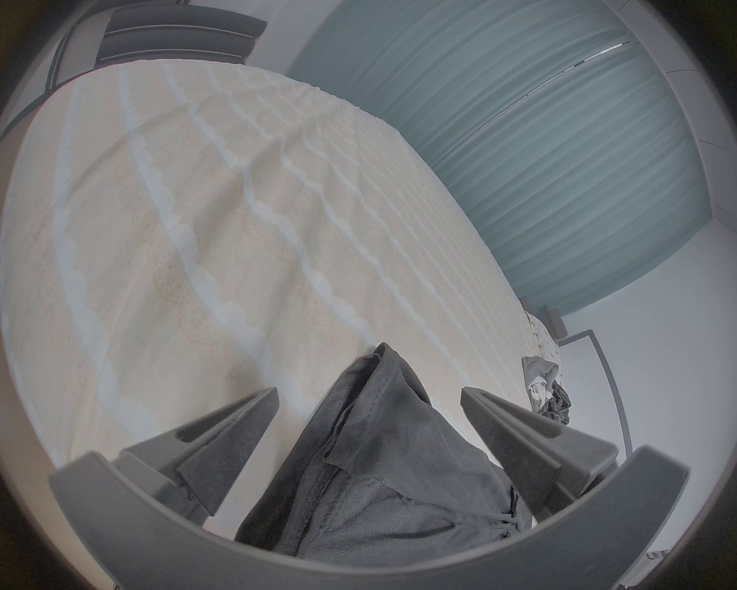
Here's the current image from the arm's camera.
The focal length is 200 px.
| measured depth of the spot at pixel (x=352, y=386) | 13 centimetres. |
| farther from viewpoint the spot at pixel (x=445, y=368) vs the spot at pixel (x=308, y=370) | The spot at pixel (x=445, y=368). |
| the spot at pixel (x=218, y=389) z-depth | 8 centimetres. |
